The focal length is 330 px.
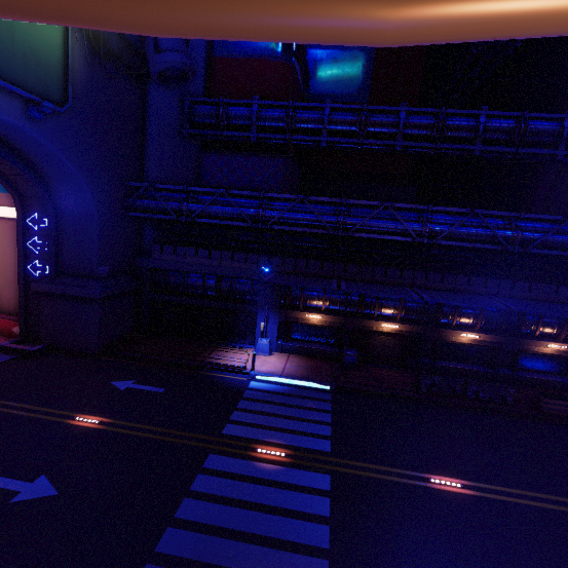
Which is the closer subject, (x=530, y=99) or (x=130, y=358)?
(x=130, y=358)

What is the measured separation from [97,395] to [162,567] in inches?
384

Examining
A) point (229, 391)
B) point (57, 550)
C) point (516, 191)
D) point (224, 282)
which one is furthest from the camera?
point (516, 191)

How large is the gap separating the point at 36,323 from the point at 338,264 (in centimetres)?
1958

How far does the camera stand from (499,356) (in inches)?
840

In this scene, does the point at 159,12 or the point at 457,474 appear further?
the point at 457,474

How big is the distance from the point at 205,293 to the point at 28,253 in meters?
10.9

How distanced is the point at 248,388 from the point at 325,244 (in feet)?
33.4

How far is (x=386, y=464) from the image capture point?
12.8 meters

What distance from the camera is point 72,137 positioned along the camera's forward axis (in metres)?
17.1

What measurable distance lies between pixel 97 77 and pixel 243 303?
15.7 metres

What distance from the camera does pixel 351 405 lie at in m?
17.1

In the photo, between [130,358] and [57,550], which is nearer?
[57,550]

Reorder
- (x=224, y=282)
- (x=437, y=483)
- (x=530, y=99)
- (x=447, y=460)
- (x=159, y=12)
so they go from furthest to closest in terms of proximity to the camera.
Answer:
1. (x=530, y=99)
2. (x=224, y=282)
3. (x=447, y=460)
4. (x=437, y=483)
5. (x=159, y=12)

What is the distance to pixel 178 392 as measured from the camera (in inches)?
664

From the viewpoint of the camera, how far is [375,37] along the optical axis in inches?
24.7

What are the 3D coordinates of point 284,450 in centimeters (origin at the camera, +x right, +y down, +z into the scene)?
(1, 660, 1315)

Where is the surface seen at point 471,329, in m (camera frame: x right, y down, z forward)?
(12.53, 3.00, 21.71)

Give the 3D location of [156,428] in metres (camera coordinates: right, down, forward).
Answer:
(-5.28, 6.01, 13.83)

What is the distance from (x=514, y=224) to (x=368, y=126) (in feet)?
36.3

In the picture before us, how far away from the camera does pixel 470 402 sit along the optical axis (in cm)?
1813

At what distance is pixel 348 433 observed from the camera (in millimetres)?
14588

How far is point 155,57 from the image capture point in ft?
61.2
